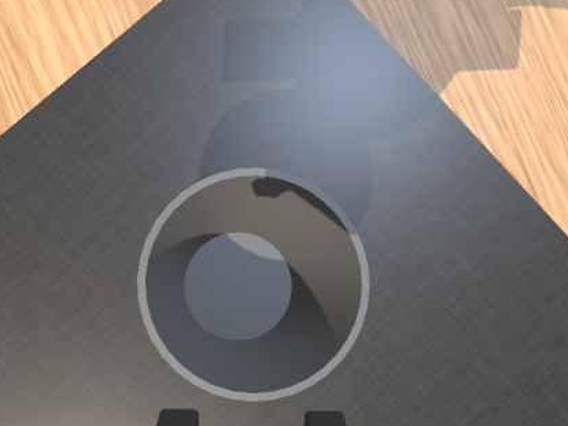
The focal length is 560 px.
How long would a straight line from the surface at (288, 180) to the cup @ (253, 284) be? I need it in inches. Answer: 3.4
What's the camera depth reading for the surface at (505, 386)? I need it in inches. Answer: 12.1
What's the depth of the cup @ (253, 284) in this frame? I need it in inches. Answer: 11.4
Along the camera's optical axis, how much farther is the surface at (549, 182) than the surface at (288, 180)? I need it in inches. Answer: 4.4
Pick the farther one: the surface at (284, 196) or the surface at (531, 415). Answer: surface at (531, 415)
